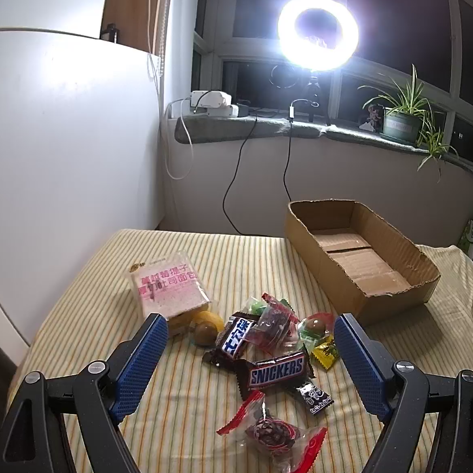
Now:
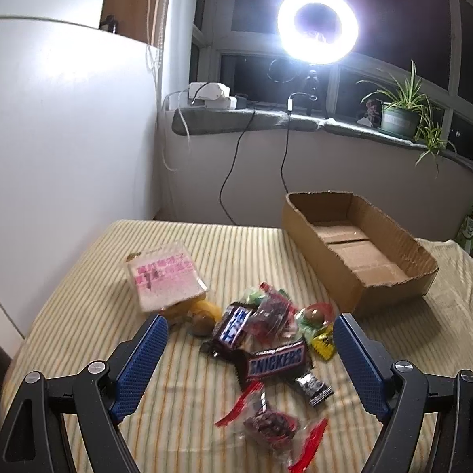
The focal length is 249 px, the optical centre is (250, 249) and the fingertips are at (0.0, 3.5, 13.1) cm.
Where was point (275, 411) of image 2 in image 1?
[275, 420]
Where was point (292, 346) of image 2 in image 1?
[292, 356]
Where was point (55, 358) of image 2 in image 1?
[60, 365]
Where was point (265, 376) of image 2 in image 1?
[266, 385]
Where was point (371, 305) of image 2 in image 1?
[373, 314]
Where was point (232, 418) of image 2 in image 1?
[233, 426]
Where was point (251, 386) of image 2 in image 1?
[252, 395]
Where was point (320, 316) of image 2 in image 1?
[322, 326]
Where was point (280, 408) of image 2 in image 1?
[280, 417]
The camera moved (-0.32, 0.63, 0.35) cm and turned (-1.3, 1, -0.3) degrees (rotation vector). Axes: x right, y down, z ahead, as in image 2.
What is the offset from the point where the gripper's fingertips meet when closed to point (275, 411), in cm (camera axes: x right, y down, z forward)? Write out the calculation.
Match in image 1: (275, 420)
Lens distortion: too large to triangulate
Depth ~ 16.9 cm
Right of the camera ~ 1.9 cm
Down from the camera ~ 13.1 cm
From the fingertips = (right, down, depth) - fingertips = (1.9, 13.1, 16.9) - (0.0, 3.5, 13.1) = (1.9, 9.6, 3.8) cm
Between the fingers? no
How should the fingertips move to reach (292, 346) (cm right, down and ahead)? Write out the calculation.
Match in image 1: (292, 356)
Lens distortion: small
With the camera's turn undone = (292, 356) rotated by (1.3, -1, 0.3) degrees = (287, 349)
Parallax in x = 287 - 292 = -5 px, too small to triangulate
Depth ~ 22.4 cm
Right of the camera ~ 4.0 cm
Down from the camera ~ 9.3 cm
From the fingertips = (right, down, depth) - fingertips = (4.0, 9.3, 22.4) - (0.0, 3.5, 13.1) = (4.0, 5.8, 9.3) cm
Between the fingers? no
